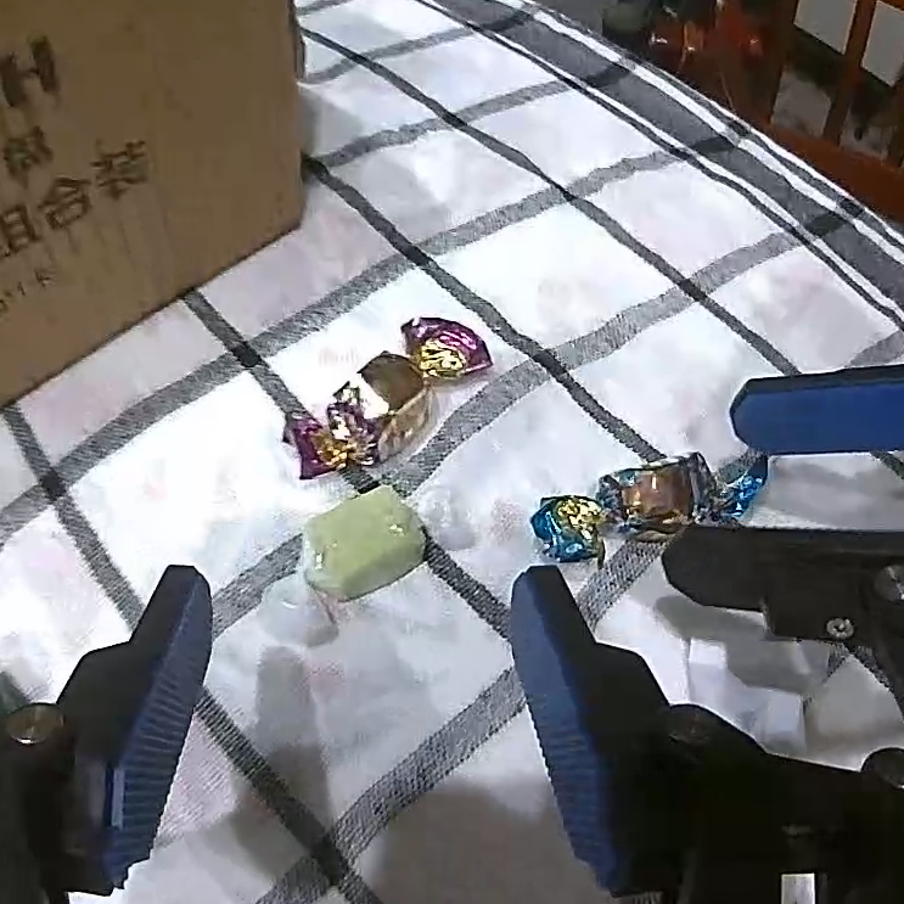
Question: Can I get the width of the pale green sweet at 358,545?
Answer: 1.1 inches.

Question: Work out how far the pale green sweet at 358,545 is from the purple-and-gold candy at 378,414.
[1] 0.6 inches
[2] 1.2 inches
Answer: 2

